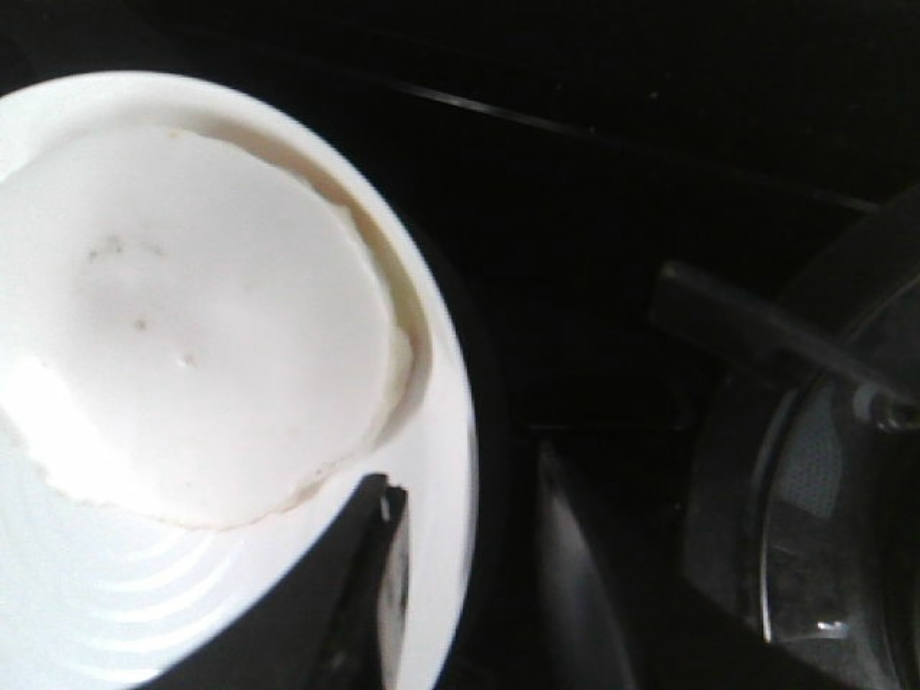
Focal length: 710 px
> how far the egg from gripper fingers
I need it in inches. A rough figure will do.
Approximately 3 inches.
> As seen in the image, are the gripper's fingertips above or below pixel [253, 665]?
The gripper's fingertips appear above pixel [253, 665] in the image.
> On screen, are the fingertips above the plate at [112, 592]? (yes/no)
Yes.
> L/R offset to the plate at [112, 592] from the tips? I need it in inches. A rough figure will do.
My estimate is 3 inches to the left.
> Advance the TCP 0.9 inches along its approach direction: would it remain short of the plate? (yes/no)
Yes.
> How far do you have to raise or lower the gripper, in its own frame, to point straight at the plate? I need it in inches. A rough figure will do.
2 inches down in the tool frame.
